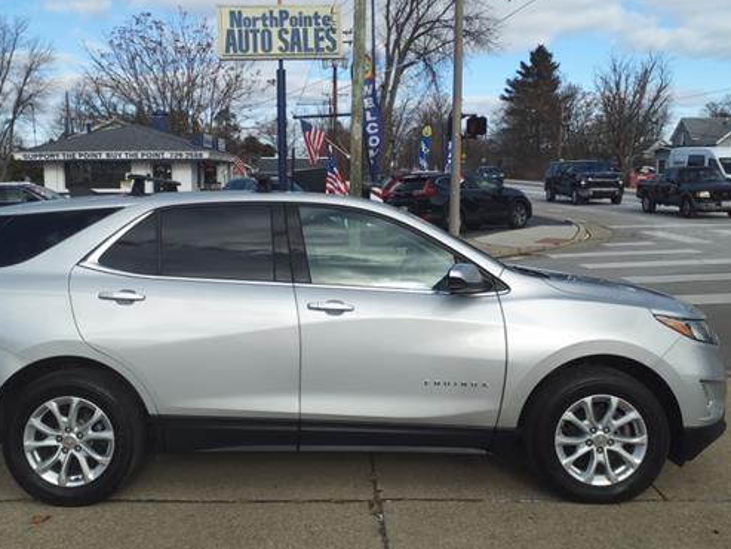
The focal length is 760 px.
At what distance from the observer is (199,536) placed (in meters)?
3.60

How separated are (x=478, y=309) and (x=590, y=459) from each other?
0.97 meters

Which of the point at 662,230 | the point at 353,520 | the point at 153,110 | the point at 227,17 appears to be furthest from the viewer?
the point at 153,110

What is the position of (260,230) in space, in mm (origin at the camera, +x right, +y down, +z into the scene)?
(-575, -239, 4100)

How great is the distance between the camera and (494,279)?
404 centimetres

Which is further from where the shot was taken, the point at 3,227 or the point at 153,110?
the point at 153,110

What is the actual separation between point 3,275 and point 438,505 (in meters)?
2.60

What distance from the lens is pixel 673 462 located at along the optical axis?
420cm

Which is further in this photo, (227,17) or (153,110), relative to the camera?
(153,110)

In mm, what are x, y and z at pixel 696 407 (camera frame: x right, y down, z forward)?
(1717, 691, 4035)

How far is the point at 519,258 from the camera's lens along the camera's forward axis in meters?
16.7

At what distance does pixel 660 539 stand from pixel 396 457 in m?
1.54

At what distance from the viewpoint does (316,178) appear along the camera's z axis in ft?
105

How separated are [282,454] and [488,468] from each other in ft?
4.08

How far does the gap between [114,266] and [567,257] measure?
44.7 ft

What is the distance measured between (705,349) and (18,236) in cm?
376

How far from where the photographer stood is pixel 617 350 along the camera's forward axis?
395 centimetres

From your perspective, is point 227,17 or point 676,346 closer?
point 676,346

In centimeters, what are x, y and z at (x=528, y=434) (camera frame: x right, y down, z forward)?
(85, 83, 400)

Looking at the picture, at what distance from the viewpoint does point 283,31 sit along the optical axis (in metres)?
16.7

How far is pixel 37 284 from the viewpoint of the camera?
3.89 m

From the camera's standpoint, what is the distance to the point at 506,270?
13.5ft

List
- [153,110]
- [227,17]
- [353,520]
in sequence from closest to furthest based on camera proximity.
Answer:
[353,520]
[227,17]
[153,110]
